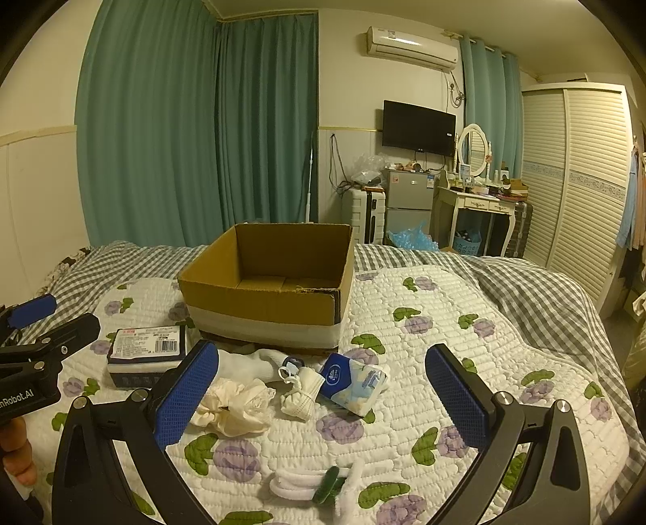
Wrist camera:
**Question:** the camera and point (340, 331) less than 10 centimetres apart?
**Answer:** No.

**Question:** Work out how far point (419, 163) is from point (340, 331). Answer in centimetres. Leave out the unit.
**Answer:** 216.8

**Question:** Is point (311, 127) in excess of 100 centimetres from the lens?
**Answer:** Yes.

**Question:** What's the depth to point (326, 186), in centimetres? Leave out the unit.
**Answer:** 211.6

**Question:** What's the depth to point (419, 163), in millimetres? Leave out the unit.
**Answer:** 1996

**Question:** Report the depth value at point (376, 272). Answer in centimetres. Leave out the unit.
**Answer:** 49.1

